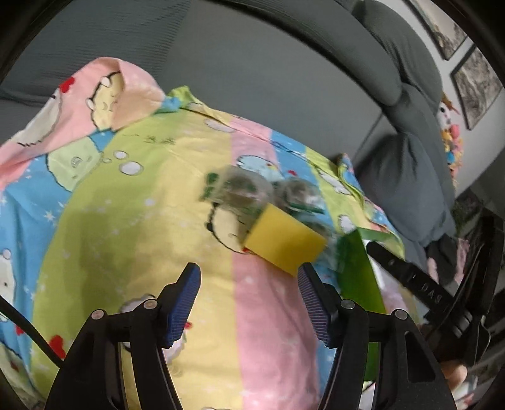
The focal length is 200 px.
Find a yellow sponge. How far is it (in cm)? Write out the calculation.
Pixel: (284, 246)
Edges: (272, 264), (298, 221)
Span in pixels = sqrt((298 - 272)^2 + (264 - 221)^2) = 50 px
Actual span: about 6.5 cm
Depth = focal length * actual span / span in pixels = 200 * 6.5 / 50 = 26.0 cm
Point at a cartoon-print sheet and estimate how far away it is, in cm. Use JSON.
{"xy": [151, 196], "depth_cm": 23.8}
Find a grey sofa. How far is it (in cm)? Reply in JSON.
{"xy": [252, 63], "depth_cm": 40.4}
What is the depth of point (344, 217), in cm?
44.4
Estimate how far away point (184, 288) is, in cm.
8.8
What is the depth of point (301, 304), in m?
0.245
